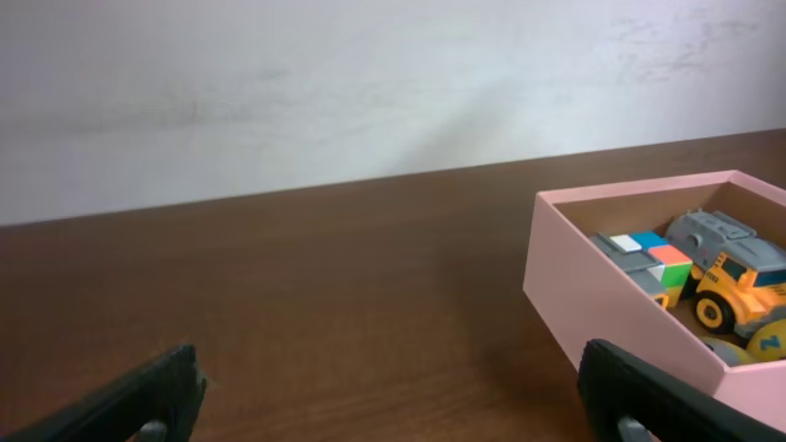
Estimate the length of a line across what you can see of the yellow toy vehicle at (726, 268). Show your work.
True size: about 10.0 cm
Opposite edges: (726, 215), (726, 333)
Apparent size = 333 - 215 = 118 px
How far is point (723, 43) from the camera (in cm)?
64.5
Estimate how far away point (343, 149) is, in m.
0.605
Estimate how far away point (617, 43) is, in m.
0.611
